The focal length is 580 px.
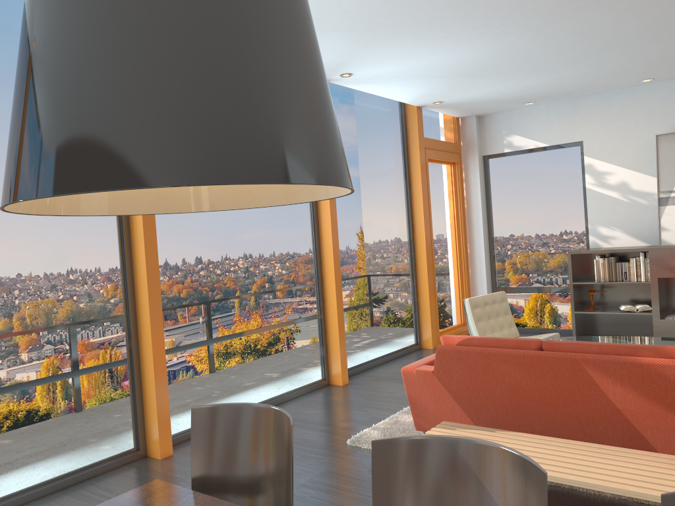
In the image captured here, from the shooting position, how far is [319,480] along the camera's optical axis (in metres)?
3.70

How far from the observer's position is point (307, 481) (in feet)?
12.1

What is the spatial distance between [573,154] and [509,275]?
1.89m

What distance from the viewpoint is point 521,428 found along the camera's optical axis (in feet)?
11.4

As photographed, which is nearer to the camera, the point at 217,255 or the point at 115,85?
the point at 115,85

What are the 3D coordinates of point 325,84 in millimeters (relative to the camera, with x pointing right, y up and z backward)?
(-20, 264, -940)

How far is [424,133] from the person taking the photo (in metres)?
7.89

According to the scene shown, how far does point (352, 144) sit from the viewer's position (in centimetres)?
669

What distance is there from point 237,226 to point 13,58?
215cm

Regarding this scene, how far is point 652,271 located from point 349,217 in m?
3.51

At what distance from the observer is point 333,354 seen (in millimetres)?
6072

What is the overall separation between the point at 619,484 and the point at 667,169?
18.0 feet

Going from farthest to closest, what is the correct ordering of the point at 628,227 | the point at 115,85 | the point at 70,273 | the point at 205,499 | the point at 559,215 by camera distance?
the point at 559,215 → the point at 628,227 → the point at 70,273 → the point at 205,499 → the point at 115,85

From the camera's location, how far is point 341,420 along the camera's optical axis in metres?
4.89

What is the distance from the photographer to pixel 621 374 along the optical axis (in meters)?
3.05

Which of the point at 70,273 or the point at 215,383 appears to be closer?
the point at 70,273

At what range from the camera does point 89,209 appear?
1150 mm

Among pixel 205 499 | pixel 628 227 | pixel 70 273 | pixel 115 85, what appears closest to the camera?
pixel 115 85

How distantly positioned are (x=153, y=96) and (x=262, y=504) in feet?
5.31

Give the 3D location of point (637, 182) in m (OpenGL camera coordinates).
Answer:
(3.75, 0.82, -7.32)

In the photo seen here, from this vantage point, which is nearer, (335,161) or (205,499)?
(335,161)

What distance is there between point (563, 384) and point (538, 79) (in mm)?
4371

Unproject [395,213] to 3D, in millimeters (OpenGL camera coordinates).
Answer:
(736, 439, -7376)
